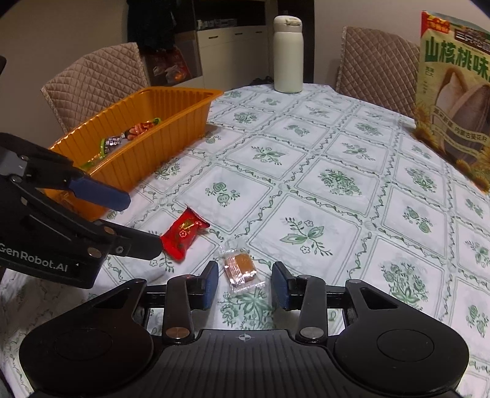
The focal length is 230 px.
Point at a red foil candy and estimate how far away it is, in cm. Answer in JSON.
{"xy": [177, 239], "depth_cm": 19.0}
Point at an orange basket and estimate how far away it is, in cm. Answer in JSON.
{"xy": [135, 166], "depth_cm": 24.6}
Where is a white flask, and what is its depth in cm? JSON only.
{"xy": [288, 28], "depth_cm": 35.4}
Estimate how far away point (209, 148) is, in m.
0.306
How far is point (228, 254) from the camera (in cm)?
19.1
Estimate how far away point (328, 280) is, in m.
0.165
